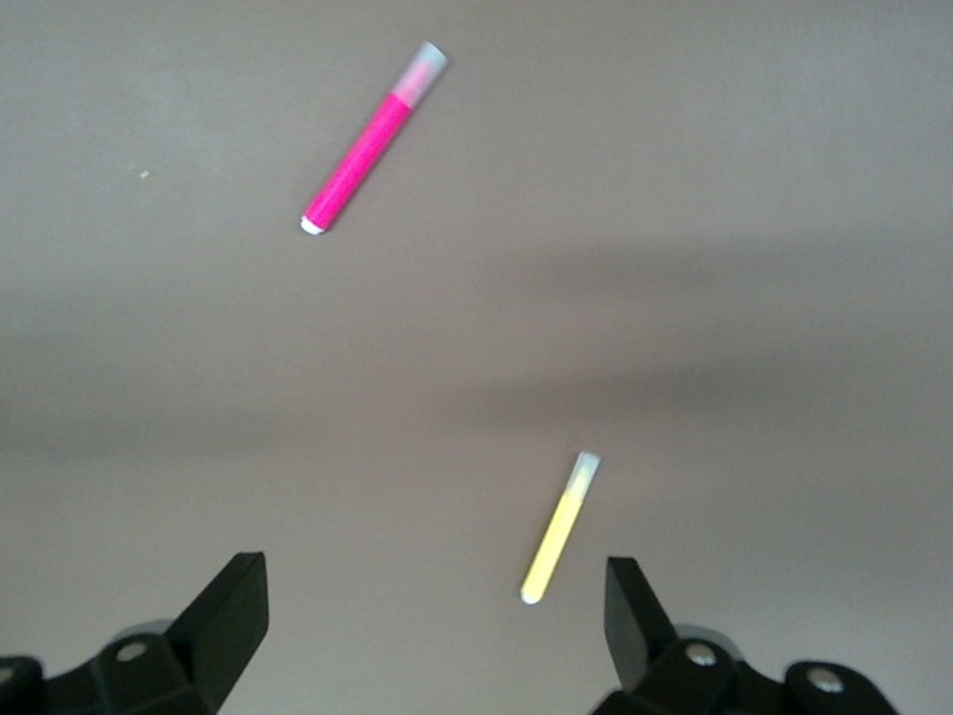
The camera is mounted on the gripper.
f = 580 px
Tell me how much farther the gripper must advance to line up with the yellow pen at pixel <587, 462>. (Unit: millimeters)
About 257 mm, forward only.
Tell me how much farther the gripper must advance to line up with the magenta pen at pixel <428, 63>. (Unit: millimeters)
About 205 mm, forward only.
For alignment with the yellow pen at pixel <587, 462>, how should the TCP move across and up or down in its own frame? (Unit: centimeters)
Shift 9.2 cm right and 4.6 cm down.
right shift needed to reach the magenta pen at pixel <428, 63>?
no
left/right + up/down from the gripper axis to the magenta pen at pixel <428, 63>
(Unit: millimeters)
Go 18 mm left and 215 mm up.
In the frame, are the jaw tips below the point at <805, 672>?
No.
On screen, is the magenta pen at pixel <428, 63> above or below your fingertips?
The magenta pen at pixel <428, 63> appears above the fingertips in the image.
